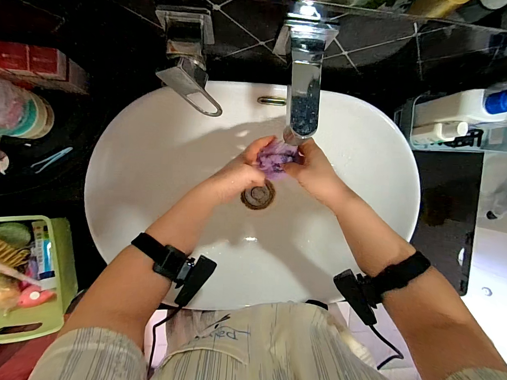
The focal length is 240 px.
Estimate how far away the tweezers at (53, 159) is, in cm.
41.2
